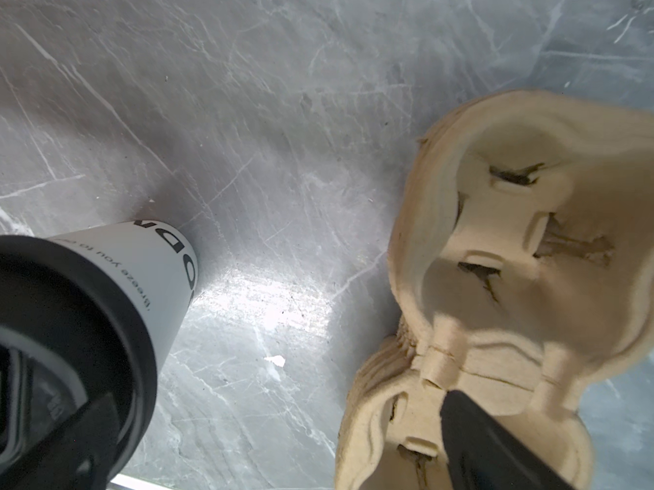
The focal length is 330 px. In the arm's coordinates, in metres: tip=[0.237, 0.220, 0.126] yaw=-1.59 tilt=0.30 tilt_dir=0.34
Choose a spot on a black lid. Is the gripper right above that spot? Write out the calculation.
Black lid: at (22, 321)
Spot straight below the gripper: (301, 271)
Offset right in the picture: about -0.072 m
Offset up in the picture: about 0.026 m (measured in the arm's xy plane; from this camera angle, the point appears below the landing spot)
Picture right, in the arm's axes = (cos(yaw), sin(yaw)) = (cos(-1.59), sin(-1.59)) = (-0.019, -1.000)
Picture up, in the arm's axes = (-sin(yaw), cos(yaw)) = (1.000, -0.019)
Move = offset right * picture right + offset up * picture up = -0.072 * (-0.019, -1.000) + 0.026 * (1.000, -0.019) = (0.027, 0.072) m
Goal = tip + move = (0.237, 0.220) + (0.027, 0.072) = (0.264, 0.292) m
Distance to move = sqrt(0.027^2 + 0.072^2) = 0.077 m
Lined up (within 0.02 m)? 0.077 >= 0.02, so no
